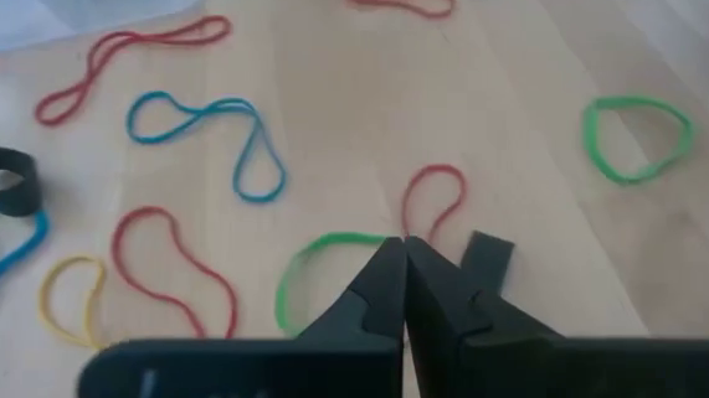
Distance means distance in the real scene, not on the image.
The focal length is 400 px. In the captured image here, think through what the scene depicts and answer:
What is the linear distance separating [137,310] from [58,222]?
7.5 cm

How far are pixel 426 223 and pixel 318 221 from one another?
5.4 cm

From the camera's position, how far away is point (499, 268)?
6.82 inches

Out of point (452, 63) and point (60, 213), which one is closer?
point (60, 213)

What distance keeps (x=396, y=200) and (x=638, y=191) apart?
0.12m

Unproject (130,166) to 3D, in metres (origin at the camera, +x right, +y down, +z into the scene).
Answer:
(-0.128, -0.019, 0.233)

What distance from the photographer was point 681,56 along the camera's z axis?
24.0 centimetres

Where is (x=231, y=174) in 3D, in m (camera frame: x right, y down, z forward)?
(-0.068, -0.014, 0.224)

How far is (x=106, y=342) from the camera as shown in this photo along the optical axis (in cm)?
18.3

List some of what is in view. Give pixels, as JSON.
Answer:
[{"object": "green band", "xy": [312, 263]}]

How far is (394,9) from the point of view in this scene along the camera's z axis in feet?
0.94

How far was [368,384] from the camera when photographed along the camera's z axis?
0.112 feet

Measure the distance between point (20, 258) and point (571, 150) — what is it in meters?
0.29

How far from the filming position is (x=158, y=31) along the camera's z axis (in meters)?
0.29

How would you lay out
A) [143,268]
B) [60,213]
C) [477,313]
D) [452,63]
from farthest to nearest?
[452,63]
[60,213]
[143,268]
[477,313]

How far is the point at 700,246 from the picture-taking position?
0.18 m

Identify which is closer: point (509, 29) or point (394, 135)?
point (394, 135)

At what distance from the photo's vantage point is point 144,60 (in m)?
0.28
